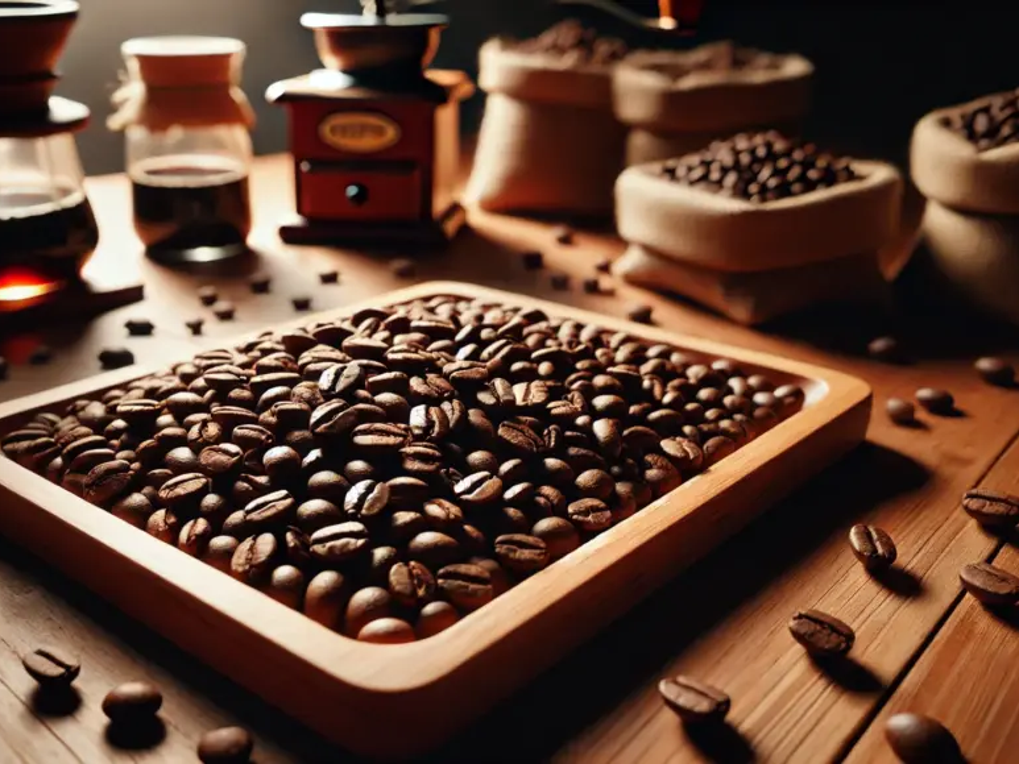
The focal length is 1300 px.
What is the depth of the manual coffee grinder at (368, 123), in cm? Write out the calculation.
Edge pixels: (368, 0), (368, 245)
Real size ~ 10.4 cm
Apparent size = 245 - 0 = 245 px
Depth = focal length * real size / apparent size = 1300 * 10.4 / 245 = 55.2 cm
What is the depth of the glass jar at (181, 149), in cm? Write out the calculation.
Edge pixels: (181, 35), (179, 264)
Real size ~ 9.2 cm
Apparent size = sqrt((181 - 179)**2 + (264 - 35)**2) = 229 px
Depth = focal length * real size / apparent size = 1300 * 9.2 / 229 = 52.2 cm
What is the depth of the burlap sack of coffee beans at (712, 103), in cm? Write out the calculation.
Edge pixels: (612, 108), (814, 73)
Real size ~ 8.5 cm
Apparent size = sqrt((814 - 612)**2 + (108 - 73)**2) = 205 px
Depth = focal length * real size / apparent size = 1300 * 8.5 / 205 = 53.9 cm
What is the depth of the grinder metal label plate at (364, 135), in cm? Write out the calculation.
Edge pixels: (318, 132), (400, 132)
Real size ~ 3.5 cm
Apparent size = 400 - 318 = 82 px
Depth = focal length * real size / apparent size = 1300 * 3.5 / 82 = 55.5 cm
